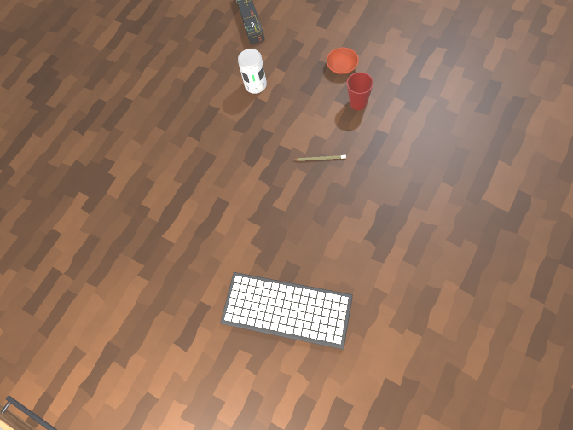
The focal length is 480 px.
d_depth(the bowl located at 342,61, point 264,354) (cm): 29.7
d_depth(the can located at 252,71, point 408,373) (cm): 23.2
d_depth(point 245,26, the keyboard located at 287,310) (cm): 31.8
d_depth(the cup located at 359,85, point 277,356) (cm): 21.5
